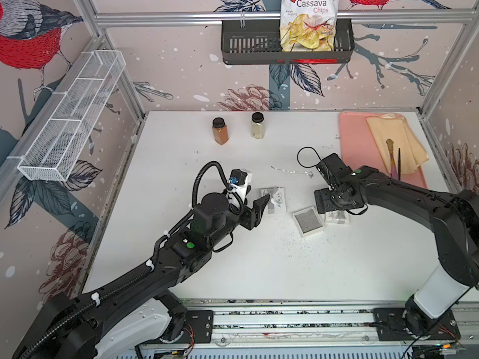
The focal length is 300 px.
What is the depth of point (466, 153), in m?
1.015
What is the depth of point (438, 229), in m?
0.474
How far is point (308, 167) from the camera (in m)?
0.810
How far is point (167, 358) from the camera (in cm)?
71.9
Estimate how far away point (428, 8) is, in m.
0.945
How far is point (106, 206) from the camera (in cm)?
102.2
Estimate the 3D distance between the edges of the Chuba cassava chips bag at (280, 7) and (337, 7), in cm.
16.2
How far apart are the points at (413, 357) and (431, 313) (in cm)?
17.7
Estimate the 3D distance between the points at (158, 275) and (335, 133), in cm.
81.9
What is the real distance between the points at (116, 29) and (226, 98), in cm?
45.5
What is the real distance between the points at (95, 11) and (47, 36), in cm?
19.3
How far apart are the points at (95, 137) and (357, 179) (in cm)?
83.3
